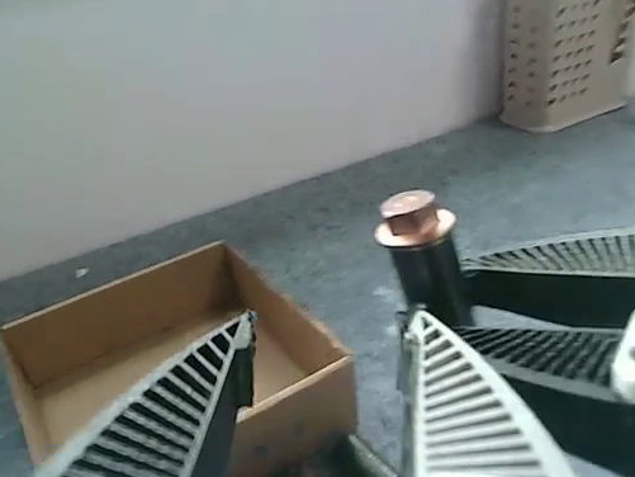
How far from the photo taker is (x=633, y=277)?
0.483ft

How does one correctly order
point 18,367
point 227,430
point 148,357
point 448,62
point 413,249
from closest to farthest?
point 227,430
point 413,249
point 18,367
point 148,357
point 448,62

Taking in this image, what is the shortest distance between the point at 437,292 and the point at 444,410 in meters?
0.067

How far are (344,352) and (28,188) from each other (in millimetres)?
309

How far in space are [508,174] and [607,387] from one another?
47.6cm

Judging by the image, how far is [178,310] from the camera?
0.399 metres

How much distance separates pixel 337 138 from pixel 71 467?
0.529 meters

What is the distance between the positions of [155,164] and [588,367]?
435 millimetres

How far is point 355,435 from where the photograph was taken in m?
0.305

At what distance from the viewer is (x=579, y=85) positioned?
0.639 m

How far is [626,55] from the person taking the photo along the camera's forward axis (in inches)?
25.86

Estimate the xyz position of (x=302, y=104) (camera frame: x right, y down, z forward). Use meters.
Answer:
(-0.015, -0.129, 0.552)

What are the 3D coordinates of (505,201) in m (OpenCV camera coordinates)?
(0.169, -0.034, 0.527)

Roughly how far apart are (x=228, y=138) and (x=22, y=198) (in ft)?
0.602

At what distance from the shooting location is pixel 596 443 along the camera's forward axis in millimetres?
123

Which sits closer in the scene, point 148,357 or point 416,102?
point 148,357

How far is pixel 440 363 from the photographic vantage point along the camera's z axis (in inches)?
4.18

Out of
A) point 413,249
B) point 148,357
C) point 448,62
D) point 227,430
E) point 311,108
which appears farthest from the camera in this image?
point 448,62

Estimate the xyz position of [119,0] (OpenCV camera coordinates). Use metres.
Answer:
(-0.150, -0.180, 0.429)

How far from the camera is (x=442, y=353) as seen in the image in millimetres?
109

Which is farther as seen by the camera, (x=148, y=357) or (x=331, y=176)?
(x=331, y=176)

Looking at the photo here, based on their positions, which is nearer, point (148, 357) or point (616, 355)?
point (616, 355)

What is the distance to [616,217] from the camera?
0.488 meters
